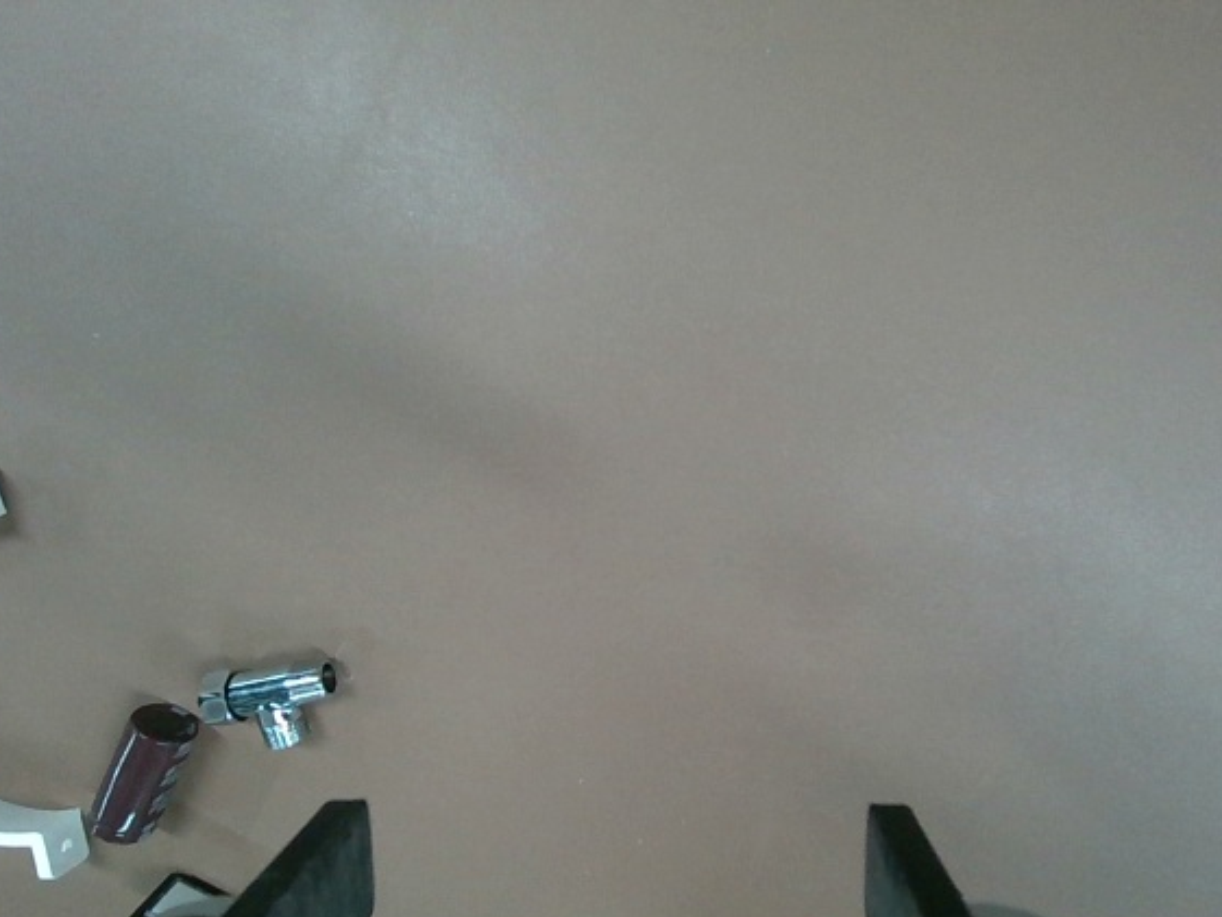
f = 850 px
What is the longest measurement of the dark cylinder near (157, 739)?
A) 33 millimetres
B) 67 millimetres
B
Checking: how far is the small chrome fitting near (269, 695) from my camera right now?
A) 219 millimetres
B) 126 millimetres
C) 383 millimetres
C
